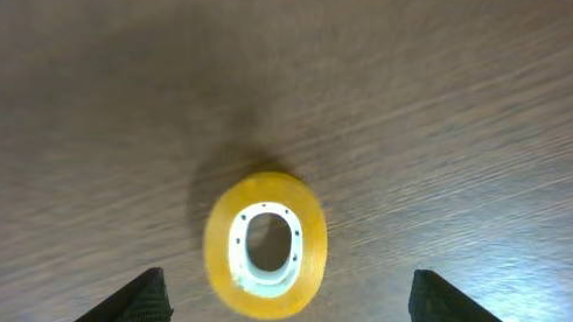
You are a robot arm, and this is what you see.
The estimated depth of the spot at pixel (536, 301) from the camera is 17 centimeters.
Taking depth into account, the spot at pixel (473, 186) and the spot at pixel (208, 141) are 12 centimeters apart.
The segment joining the spot at pixel (292, 268) and the spot at pixel (472, 160) has a length of 9 centimeters.
The range from the camera to the spot at pixel (265, 303) is 16 centimeters.
The distance from the camera to the spot at pixel (265, 278) is 16 centimeters.
Relative to the camera, the spot at pixel (292, 268) sits at a depth of 16 centimeters.
The direct distance between the spot at pixel (265, 278) and the spot at pixel (265, 303) works out to 1 centimeter.
